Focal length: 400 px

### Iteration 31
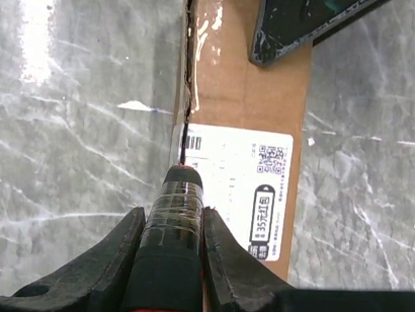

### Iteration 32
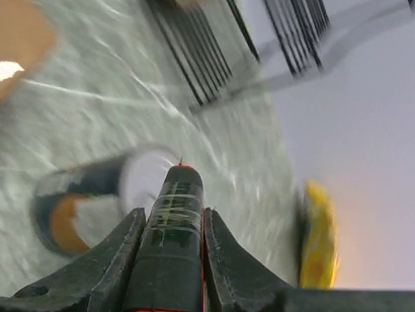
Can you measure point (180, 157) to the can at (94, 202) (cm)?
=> 21.6 cm or so.
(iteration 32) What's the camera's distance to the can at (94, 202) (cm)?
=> The camera is 25.5 cm from the can at (94, 202).
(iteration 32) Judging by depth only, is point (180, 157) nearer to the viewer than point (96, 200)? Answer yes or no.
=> no
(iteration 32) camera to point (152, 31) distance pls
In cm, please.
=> 46.1 cm from the camera.
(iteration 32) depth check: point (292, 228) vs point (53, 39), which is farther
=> Point (292, 228), it's more distant.
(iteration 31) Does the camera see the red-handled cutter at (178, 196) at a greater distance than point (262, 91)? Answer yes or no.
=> no
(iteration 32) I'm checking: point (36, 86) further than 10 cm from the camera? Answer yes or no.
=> yes
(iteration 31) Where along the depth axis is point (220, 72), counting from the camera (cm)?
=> The depth is 22.4 cm.
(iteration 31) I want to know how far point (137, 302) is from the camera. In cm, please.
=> 8.8 cm, roughly.
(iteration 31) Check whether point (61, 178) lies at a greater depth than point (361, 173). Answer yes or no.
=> no
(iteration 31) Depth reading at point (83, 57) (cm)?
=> Depth: 28.1 cm.
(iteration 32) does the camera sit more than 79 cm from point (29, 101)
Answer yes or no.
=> no
